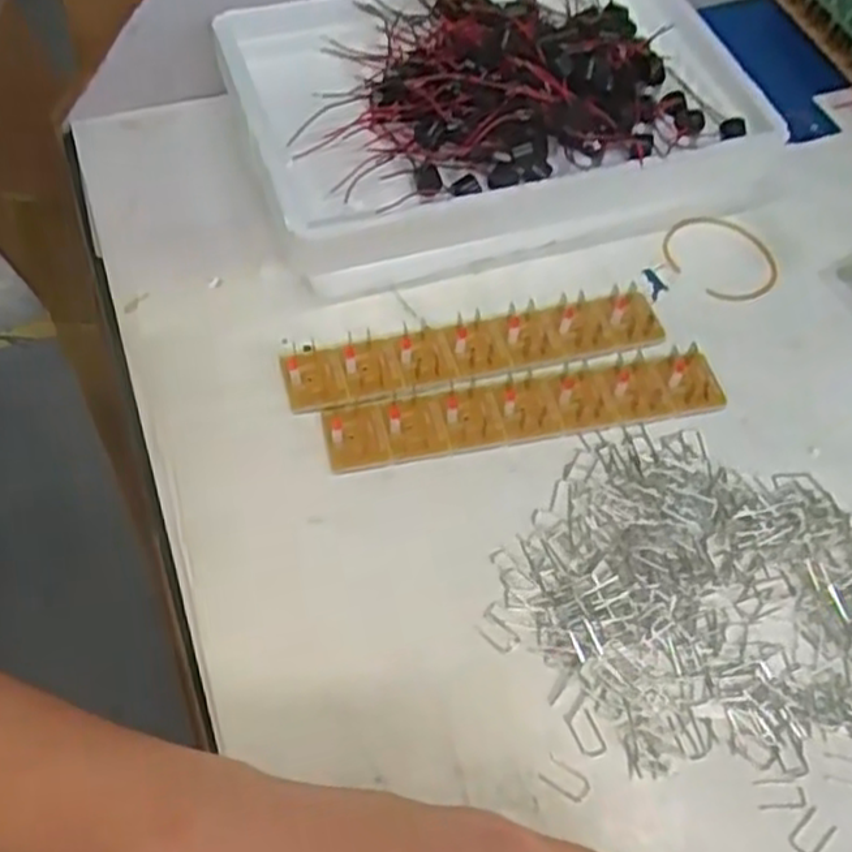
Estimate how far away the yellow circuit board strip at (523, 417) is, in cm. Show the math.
Endpoints: (326, 443), (716, 377)
True size ≈ 16.4 cm
Size in pixels = √((716 - 326)² + (443 - 377)²) = 396 px
Focal length ≈ 890 px
Depth = focal length · true size / size in pixels = 890 · 16.4 / 396 = 36.9 cm
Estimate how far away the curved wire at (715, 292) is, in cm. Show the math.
Endpoints: (673, 224), (771, 291)
True size ≈ 5.7 cm
Size in pixels = √((771 - 673)² + (291 - 224)²) = 119 px
Depth = focal length · true size / size in pixels = 890 · 5.7 / 119 = 42.6 cm
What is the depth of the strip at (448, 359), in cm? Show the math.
Endpoints: (285, 384), (655, 313)
True size ≈ 16.3 cm
Size in pixels = √((655 - 285)² + (384 - 313)²) = 377 px
Depth = focal length · true size / size in pixels = 890 · 16.3 / 377 = 38.5 cm
